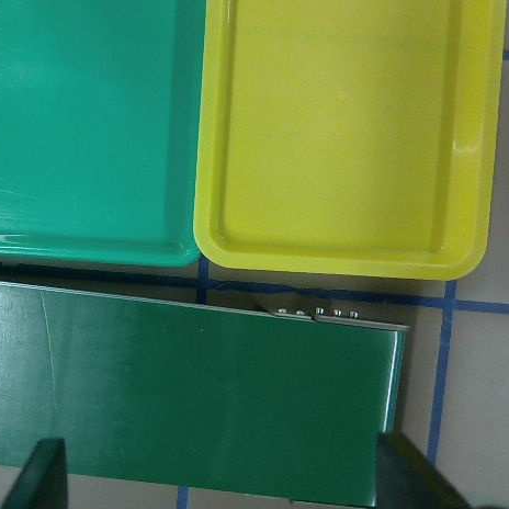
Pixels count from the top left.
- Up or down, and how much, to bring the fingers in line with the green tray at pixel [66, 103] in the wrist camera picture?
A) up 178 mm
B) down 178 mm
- A) up 178 mm
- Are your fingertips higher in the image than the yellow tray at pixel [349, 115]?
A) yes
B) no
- B) no
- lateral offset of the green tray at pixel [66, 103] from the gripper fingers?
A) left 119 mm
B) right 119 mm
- A) left 119 mm
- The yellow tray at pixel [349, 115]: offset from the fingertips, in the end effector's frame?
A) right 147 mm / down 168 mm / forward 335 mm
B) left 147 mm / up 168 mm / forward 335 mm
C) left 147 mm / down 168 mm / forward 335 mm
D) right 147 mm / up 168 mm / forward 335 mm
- D) right 147 mm / up 168 mm / forward 335 mm
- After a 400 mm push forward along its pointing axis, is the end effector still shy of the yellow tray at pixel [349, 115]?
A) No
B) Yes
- A) No
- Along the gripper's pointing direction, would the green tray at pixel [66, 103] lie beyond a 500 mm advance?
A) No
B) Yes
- A) No
